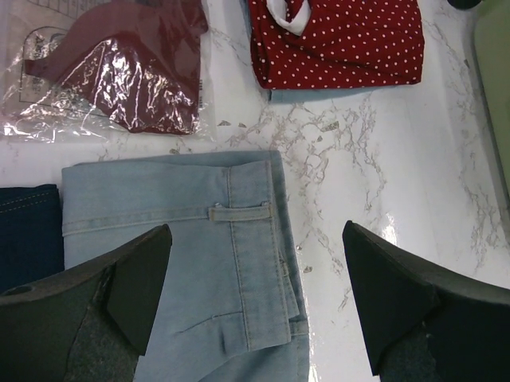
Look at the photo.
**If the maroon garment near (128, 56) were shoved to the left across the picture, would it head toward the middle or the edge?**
the edge

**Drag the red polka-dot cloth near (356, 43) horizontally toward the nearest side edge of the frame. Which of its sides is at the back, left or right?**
left

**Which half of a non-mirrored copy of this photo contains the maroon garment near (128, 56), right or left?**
left

